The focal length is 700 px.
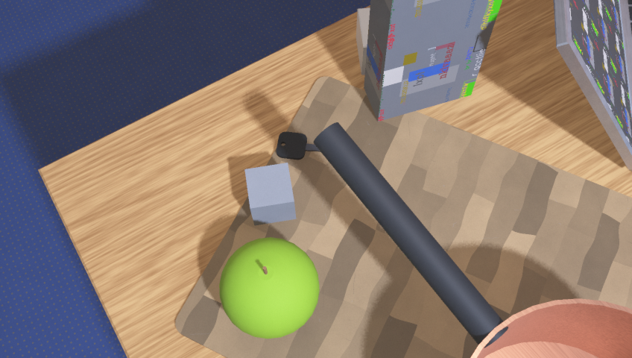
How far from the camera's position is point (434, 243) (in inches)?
17.61

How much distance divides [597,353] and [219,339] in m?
0.28

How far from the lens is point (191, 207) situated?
22.80 inches

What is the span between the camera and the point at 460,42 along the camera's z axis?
1.769ft

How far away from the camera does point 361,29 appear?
0.60 m

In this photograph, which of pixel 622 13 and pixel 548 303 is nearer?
pixel 548 303

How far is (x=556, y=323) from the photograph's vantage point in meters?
0.48

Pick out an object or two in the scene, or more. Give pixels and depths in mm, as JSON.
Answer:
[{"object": "key", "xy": [294, 145], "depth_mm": 597}, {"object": "cube", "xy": [270, 194], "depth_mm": 542}]

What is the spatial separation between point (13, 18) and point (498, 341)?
1.67 metres

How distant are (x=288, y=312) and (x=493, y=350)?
154 mm

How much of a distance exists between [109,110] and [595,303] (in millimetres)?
1413

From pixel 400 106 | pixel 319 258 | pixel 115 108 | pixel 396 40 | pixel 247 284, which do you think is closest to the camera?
pixel 247 284

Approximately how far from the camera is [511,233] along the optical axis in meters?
0.56

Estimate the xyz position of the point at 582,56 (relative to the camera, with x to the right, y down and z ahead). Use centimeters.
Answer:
(17.8, -8.2, 46.8)

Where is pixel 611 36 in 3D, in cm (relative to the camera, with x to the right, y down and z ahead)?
(24.3, -11.7, 57.6)

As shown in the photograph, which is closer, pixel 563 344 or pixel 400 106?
pixel 563 344

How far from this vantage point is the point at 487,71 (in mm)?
634

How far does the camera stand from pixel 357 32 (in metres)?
0.64
